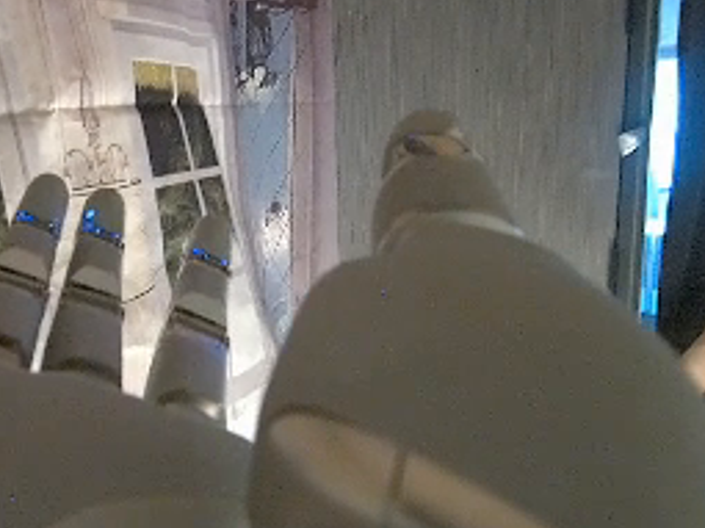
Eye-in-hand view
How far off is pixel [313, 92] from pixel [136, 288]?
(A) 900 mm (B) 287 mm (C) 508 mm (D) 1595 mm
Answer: (C) 508 mm
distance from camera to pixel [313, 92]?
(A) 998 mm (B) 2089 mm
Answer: (A) 998 mm
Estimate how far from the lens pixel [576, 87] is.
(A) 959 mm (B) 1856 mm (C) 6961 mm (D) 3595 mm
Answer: (B) 1856 mm
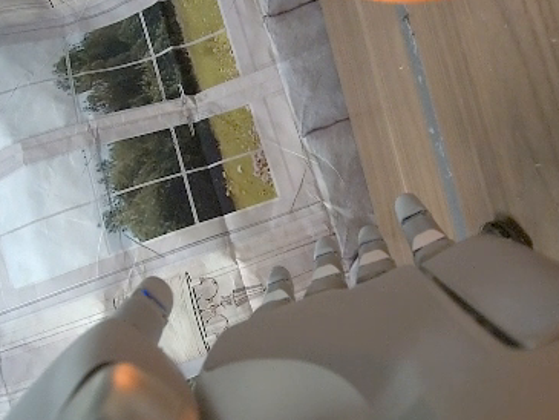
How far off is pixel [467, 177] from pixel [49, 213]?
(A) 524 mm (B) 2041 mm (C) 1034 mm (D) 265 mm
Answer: (A) 524 mm
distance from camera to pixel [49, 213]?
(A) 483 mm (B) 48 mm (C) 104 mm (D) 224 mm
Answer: (A) 483 mm
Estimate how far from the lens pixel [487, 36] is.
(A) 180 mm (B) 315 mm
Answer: (A) 180 mm
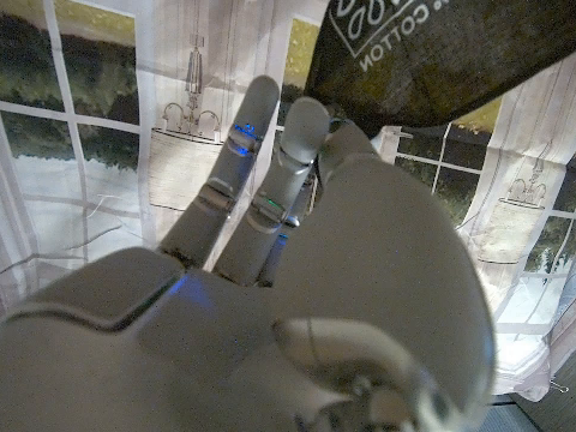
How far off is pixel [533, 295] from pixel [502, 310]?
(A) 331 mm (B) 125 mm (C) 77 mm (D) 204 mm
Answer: (C) 77 mm
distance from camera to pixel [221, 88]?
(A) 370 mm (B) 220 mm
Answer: (A) 370 mm
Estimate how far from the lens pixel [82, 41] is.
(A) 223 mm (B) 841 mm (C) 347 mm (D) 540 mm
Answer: (C) 347 mm
